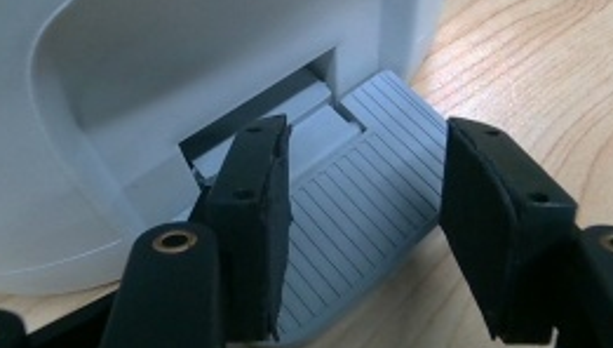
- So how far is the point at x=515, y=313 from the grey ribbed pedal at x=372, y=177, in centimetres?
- About 3.8cm.
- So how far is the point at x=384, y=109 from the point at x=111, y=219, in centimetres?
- About 5.9cm.
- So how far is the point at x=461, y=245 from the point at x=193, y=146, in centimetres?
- About 5.4cm.
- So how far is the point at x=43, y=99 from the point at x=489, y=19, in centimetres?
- About 13.6cm.
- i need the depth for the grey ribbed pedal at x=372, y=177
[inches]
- About 4.0in.
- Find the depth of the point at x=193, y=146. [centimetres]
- About 10.2cm.
